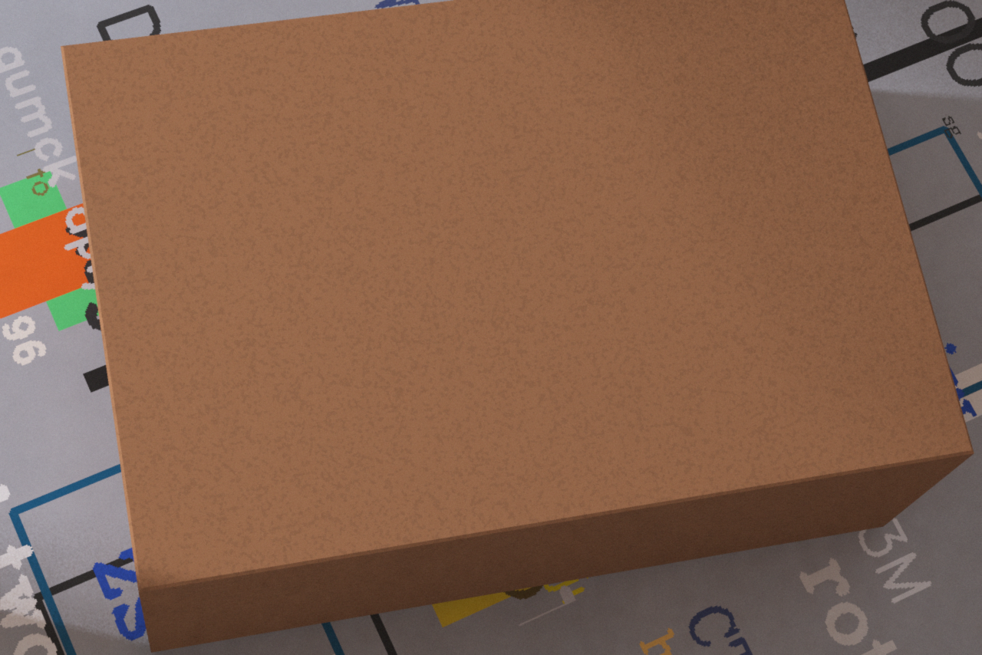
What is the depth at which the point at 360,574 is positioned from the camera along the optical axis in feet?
1.79

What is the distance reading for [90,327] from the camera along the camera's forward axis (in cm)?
62.5

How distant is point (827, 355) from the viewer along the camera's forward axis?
560 mm

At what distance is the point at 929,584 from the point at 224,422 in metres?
0.24

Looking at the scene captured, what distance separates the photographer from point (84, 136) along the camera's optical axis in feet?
1.82

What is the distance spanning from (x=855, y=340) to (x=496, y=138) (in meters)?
0.12

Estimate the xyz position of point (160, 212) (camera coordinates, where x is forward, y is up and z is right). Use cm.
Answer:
(55.0, 3.2, -9.2)

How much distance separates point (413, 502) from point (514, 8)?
0.15 metres

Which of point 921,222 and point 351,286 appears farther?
point 921,222

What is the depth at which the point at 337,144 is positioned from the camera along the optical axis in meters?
0.56

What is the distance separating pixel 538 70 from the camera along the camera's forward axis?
0.58 meters

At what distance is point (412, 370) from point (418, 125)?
0.244 feet

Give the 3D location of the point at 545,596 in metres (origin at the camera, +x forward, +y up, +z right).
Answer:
(0.613, -0.083, 0.017)

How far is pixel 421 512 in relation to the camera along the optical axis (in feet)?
1.74

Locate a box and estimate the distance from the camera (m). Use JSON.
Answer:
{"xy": [496, 301], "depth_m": 0.553}

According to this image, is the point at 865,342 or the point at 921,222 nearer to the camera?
the point at 865,342

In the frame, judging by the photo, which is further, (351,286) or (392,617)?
(392,617)

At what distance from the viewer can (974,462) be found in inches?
25.43
